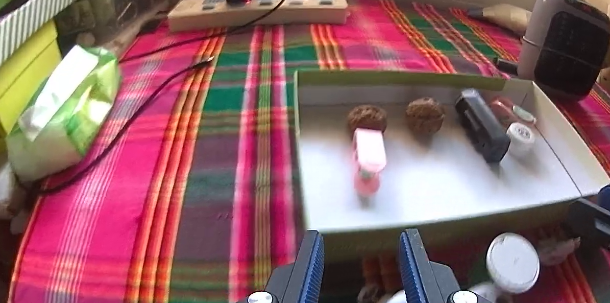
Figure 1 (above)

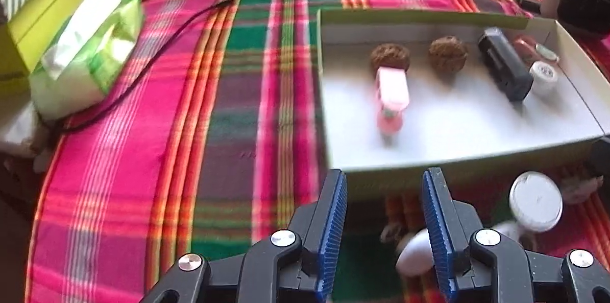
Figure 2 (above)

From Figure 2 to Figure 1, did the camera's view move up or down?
Up.

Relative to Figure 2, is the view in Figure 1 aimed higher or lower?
Higher.

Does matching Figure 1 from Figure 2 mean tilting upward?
Yes.

